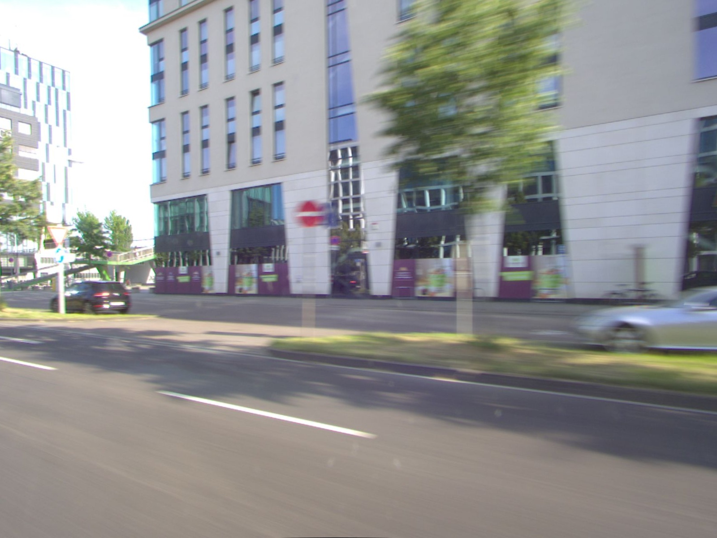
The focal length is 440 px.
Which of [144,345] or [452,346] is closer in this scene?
[452,346]

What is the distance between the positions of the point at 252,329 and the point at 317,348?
17.2 feet

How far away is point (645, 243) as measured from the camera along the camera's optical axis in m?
18.1

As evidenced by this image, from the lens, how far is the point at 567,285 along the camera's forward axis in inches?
770

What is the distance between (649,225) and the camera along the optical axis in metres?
18.0

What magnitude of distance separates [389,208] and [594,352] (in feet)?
50.4

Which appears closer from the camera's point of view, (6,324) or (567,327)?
(567,327)

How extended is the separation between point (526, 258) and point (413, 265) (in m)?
5.42

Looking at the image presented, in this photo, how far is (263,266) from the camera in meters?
27.8

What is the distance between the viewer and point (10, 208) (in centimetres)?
1802

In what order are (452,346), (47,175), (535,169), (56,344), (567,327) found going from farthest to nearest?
(47,175)
(567,327)
(56,344)
(452,346)
(535,169)

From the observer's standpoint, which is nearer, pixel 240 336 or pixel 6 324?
pixel 240 336

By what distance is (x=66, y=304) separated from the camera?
18.6m

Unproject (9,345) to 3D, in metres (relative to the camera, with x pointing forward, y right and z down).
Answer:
(9.61, -8.01, 1.69)

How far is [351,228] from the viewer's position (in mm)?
28345

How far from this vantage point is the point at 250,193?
28488mm

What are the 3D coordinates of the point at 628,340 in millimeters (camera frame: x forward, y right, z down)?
(8480, 5025, 1292)

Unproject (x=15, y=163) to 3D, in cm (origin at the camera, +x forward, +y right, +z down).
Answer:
(1761, -1430, -423)

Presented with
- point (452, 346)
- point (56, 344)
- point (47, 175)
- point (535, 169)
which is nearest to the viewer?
point (535, 169)

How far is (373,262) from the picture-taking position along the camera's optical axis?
2393cm

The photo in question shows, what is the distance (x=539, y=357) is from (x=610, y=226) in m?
13.3

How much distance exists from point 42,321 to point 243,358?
11419mm

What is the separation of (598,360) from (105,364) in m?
8.52
